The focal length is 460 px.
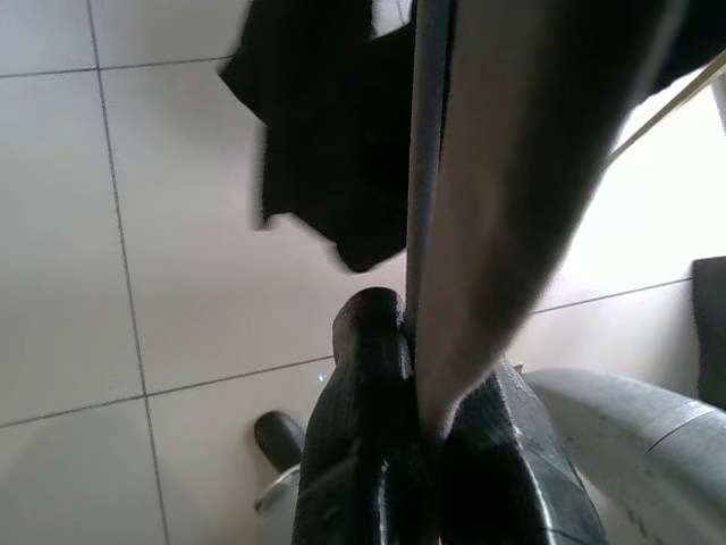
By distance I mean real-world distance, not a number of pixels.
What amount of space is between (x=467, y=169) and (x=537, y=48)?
17mm

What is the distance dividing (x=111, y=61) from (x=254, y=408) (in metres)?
0.651

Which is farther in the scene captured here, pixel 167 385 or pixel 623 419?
pixel 167 385

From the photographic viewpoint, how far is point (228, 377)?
0.751m

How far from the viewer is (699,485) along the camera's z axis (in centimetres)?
30.1

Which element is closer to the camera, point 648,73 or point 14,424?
point 648,73

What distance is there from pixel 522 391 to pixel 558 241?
1.05 inches

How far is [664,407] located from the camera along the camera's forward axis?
1.181ft

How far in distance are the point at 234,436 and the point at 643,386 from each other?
0.607 metres

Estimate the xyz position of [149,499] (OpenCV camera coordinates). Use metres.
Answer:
(-0.340, 0.343, 0.716)

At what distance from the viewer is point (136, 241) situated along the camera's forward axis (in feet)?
2.473

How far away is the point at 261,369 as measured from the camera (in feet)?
2.516

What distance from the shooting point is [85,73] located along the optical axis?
2.549 ft

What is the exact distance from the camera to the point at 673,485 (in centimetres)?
31.5

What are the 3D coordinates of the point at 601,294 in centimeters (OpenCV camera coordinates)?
(49.4, 3.0, 94.6)

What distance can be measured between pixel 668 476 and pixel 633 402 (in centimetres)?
6.6

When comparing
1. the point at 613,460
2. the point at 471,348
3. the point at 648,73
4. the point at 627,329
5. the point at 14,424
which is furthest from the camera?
the point at 627,329

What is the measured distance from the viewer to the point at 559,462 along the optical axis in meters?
0.065

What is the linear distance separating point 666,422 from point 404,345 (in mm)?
363

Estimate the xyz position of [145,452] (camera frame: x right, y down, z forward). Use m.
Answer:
(-0.349, 0.273, 0.724)

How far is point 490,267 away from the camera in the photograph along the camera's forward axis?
6.3 centimetres

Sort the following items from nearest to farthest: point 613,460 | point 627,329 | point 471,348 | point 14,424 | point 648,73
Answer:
point 648,73, point 471,348, point 613,460, point 14,424, point 627,329

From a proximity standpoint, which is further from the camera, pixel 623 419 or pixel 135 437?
pixel 135 437
